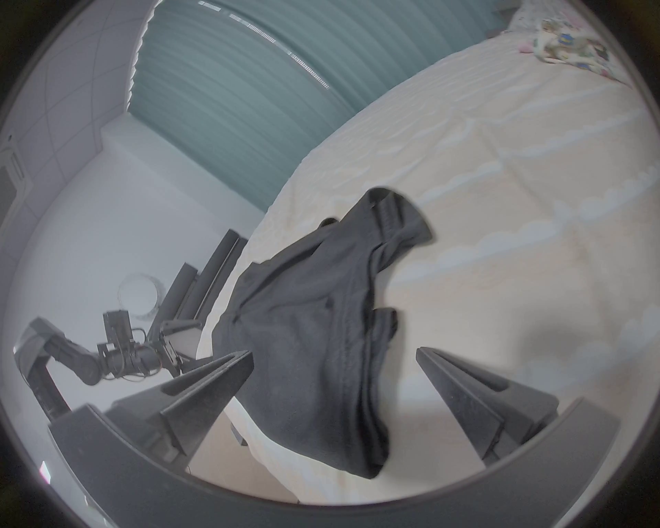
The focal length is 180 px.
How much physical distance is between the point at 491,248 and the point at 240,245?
2.299 m

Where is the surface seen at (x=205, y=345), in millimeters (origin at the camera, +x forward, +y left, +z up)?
(419, 355, -231)

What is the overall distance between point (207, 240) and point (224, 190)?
68.3cm

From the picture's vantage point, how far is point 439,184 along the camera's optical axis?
141 mm

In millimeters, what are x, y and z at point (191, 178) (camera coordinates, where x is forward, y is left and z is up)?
(1700, 1671, 1042)

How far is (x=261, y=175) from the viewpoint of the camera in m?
1.863

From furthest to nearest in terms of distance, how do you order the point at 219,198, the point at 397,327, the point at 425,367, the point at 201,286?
1. the point at 219,198
2. the point at 201,286
3. the point at 397,327
4. the point at 425,367

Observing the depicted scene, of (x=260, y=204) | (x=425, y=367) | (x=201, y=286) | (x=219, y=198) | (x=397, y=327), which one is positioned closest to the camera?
(x=425, y=367)

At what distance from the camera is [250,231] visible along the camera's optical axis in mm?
2158

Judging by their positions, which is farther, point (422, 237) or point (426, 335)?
point (422, 237)

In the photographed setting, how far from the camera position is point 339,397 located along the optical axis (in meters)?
0.093

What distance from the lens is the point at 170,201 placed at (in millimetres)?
1689

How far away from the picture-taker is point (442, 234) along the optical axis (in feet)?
0.380

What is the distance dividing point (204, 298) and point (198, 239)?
0.744 meters

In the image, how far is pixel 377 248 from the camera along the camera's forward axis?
0.133 m

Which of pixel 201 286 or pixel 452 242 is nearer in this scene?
pixel 452 242

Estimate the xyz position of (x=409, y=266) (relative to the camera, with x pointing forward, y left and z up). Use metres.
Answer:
(0.124, -0.058, -0.002)

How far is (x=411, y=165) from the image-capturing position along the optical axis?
0.188 metres

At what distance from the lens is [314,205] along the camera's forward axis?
34.7 centimetres

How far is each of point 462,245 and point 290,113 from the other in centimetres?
179.6

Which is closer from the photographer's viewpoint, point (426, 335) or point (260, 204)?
point (426, 335)

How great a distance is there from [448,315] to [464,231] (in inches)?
2.39

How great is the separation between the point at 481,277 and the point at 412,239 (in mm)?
56
